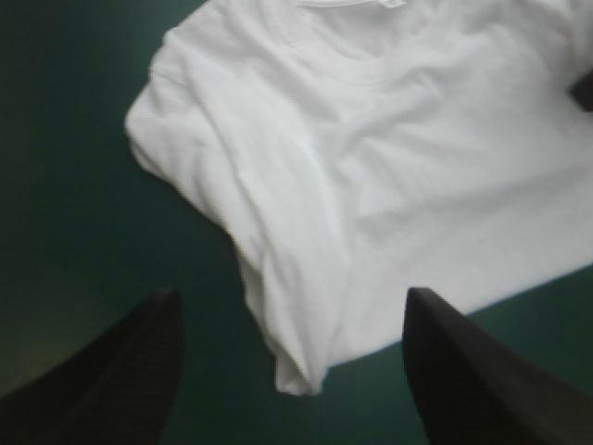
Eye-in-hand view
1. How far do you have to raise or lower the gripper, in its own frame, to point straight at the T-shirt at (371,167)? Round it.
It's 3cm down.
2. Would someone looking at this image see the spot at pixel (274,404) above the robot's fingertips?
No.
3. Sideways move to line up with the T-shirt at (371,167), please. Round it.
Close to 6cm right.
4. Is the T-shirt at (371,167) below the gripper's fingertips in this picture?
No.
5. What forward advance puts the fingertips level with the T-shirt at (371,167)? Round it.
It's 24cm.
